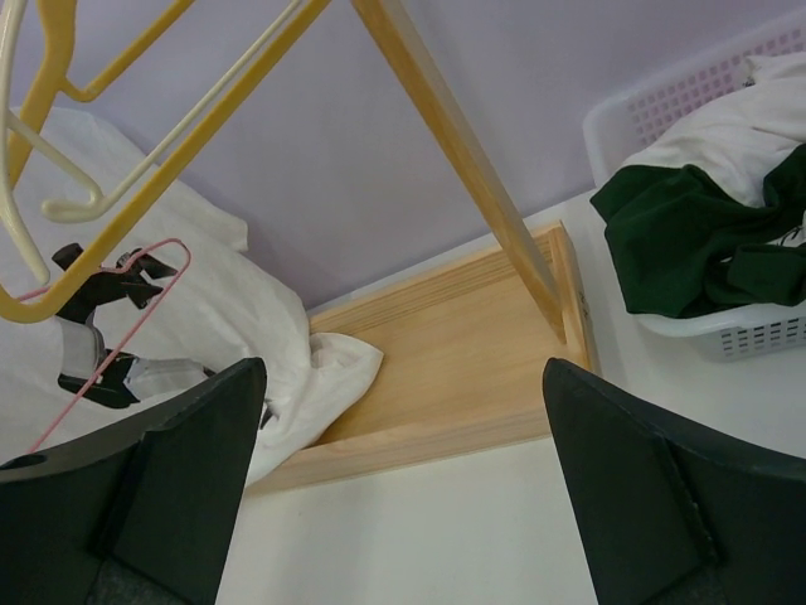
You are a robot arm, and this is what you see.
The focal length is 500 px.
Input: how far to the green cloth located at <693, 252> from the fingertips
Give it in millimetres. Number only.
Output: 293
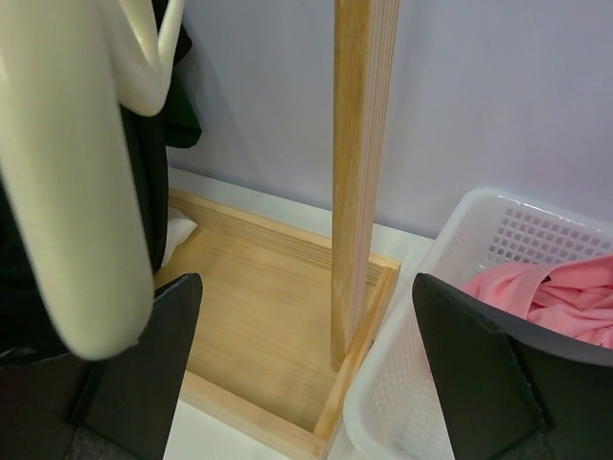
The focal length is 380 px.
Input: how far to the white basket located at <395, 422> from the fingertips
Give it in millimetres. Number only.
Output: 291
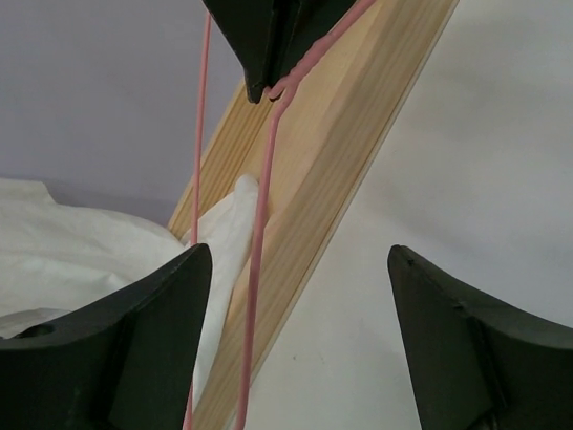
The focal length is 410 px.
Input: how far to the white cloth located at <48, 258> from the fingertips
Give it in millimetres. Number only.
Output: 378
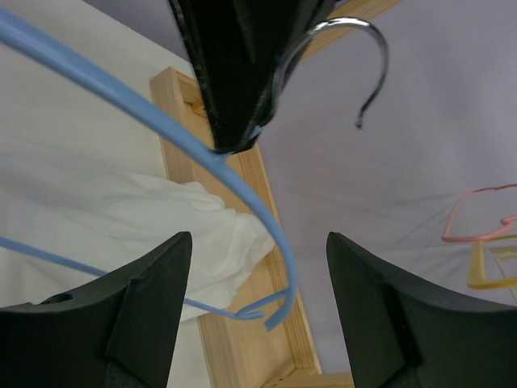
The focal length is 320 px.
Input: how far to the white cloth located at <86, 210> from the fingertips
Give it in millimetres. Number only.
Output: 281
